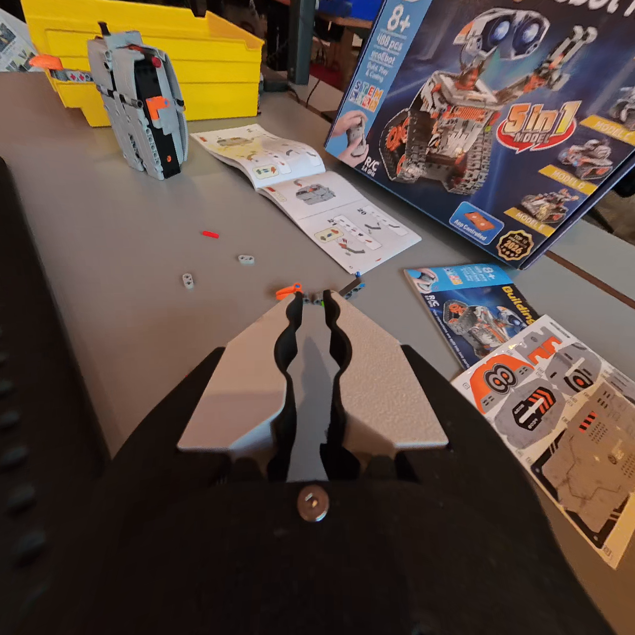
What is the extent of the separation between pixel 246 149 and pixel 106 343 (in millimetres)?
333

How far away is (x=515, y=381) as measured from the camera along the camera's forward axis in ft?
0.745

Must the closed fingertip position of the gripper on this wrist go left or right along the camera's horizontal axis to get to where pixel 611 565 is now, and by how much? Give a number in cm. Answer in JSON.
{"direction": "right", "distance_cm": 17.7}

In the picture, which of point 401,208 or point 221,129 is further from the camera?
point 221,129

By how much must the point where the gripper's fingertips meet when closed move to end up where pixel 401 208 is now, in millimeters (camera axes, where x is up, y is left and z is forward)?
(139, -119, 220)

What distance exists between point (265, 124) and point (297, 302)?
50.7 centimetres

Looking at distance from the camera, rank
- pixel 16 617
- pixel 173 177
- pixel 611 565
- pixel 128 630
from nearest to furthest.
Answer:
pixel 128 630, pixel 16 617, pixel 611 565, pixel 173 177

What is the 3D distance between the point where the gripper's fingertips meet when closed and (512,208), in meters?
0.263

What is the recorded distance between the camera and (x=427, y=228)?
355mm

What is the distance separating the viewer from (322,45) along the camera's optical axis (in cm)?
273.8

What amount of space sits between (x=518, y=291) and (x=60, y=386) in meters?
0.409

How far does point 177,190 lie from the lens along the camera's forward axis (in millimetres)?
324

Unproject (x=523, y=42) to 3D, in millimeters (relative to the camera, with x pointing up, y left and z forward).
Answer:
(260, -195, 252)

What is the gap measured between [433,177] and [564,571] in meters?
0.359

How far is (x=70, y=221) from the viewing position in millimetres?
265

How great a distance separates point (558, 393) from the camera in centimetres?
22.6

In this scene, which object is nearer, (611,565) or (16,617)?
(16,617)

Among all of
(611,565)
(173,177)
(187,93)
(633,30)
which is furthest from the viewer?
(187,93)

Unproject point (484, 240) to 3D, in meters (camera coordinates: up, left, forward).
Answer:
(0.087, -0.189, 0.302)

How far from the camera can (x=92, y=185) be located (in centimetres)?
30.5

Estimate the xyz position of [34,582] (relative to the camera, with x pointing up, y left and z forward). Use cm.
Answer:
(-10.8, 11.5, 10.8)

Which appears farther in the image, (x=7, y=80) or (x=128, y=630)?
(x=7, y=80)

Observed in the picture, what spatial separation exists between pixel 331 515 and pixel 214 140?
506 mm

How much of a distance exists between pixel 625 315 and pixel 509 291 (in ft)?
0.473

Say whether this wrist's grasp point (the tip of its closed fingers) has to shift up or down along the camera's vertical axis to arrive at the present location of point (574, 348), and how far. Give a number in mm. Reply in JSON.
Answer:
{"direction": "down", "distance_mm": 43}

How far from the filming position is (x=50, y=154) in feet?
1.080

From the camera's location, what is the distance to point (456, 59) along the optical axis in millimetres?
285
